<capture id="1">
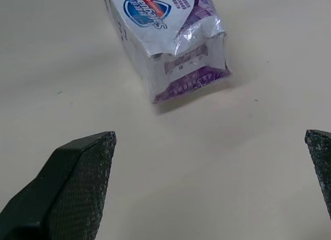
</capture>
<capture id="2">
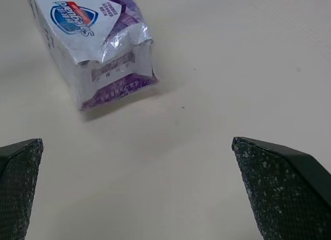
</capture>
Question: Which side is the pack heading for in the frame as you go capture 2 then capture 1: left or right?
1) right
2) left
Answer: 1)

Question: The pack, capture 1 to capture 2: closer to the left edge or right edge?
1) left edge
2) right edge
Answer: 1)

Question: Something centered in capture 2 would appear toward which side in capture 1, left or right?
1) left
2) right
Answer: 2)

